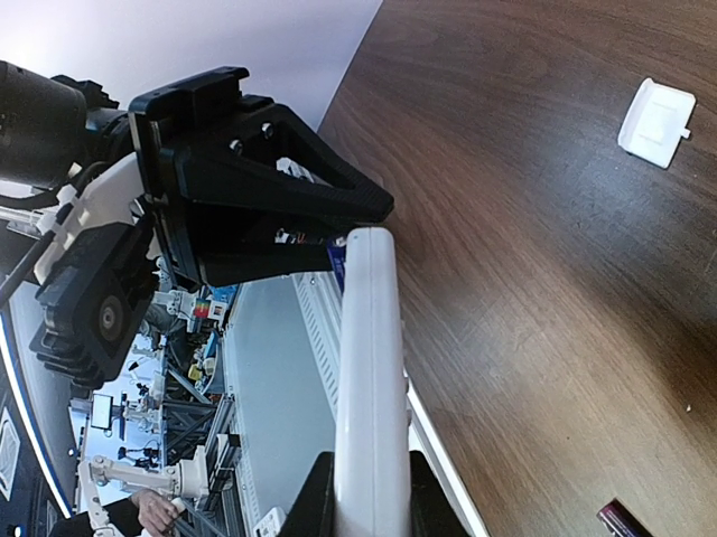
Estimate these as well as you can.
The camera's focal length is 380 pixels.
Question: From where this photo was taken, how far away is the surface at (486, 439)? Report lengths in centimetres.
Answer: 23.2 cm

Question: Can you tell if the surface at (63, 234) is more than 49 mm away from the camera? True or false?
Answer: true

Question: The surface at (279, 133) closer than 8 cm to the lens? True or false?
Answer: false

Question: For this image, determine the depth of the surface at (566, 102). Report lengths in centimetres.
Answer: 22.4 cm

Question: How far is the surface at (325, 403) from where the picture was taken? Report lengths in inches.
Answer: 16.7 in

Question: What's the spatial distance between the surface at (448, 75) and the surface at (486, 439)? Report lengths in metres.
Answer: 0.335 m

